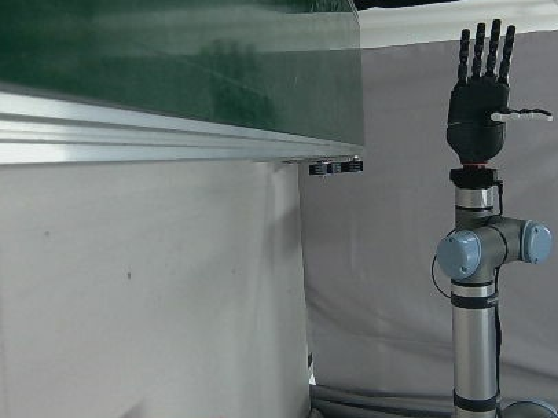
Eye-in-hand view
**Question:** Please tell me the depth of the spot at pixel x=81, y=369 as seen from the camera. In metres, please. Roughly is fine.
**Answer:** Maybe 0.60 metres.

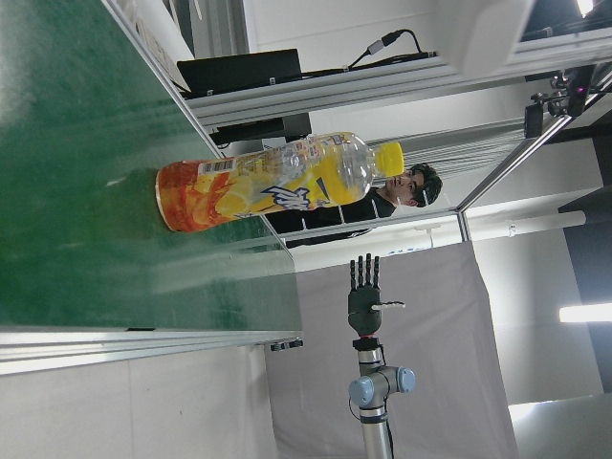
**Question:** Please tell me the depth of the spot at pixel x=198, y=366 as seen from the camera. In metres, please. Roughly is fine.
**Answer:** Maybe 1.03 metres.

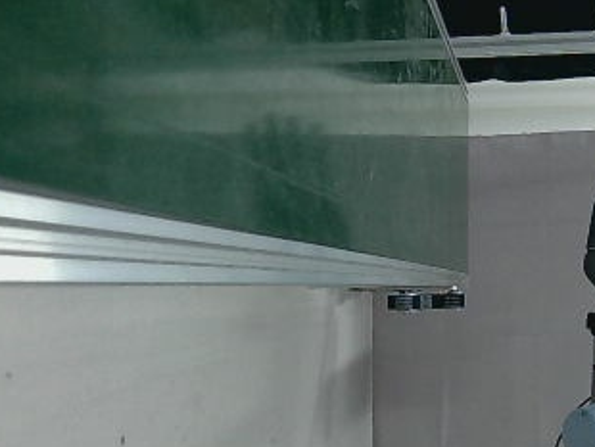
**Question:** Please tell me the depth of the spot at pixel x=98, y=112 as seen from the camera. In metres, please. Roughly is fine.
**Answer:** Maybe 0.22 metres.

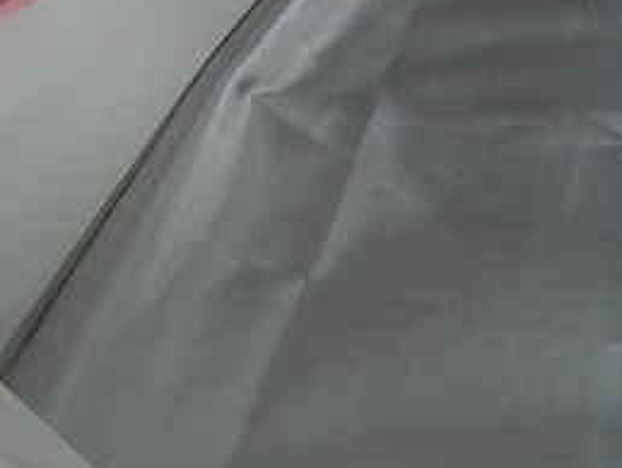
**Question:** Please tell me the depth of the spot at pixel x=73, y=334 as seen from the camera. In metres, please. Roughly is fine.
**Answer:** Maybe 0.60 metres.

